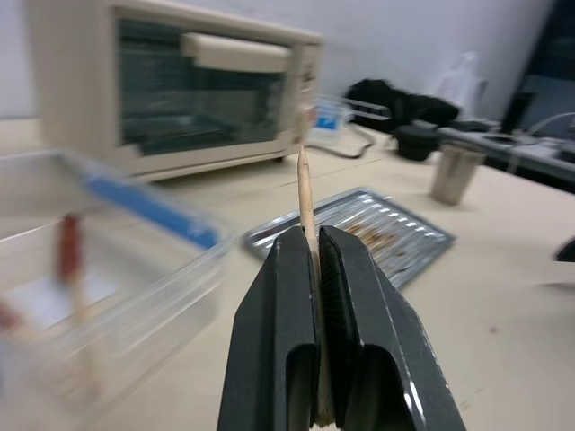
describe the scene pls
A dark two-fingered gripper holds a thin, pointed wooden stick over a pale tabletop. A clear plastic bin is on the left, a cream toaster oven sits behind it, and a metal tray lies beyond the gripper. Further back are a metal cup and some blurry dark items.
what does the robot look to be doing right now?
Holding up a thin wooden stick
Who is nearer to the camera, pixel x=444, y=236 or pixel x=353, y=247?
pixel x=353, y=247
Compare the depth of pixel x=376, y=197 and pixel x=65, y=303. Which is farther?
pixel x=376, y=197
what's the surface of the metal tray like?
Perforated with rows of slots
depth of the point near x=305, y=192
about 13.0 cm
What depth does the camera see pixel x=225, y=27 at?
about 37.1 cm
